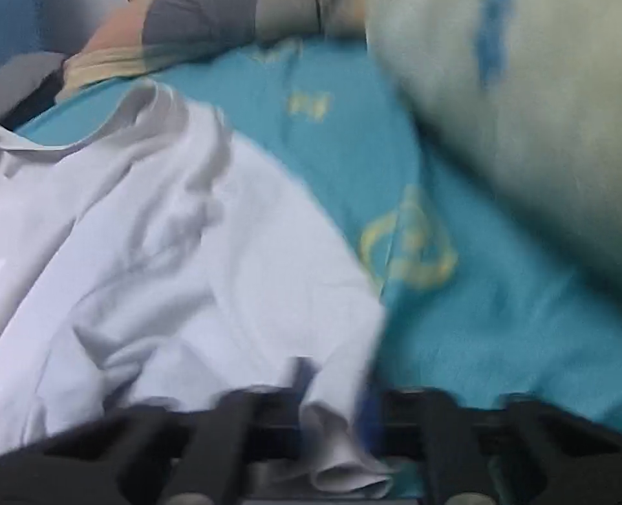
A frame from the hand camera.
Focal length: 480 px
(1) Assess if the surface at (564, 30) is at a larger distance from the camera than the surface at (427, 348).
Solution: No.
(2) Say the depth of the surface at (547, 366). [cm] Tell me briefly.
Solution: 17.9 cm.
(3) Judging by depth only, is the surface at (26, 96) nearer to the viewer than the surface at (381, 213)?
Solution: No.
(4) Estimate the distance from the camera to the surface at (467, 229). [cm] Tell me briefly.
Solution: 26.9 cm from the camera.
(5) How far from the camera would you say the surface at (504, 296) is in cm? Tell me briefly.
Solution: Close to 22.6 cm.
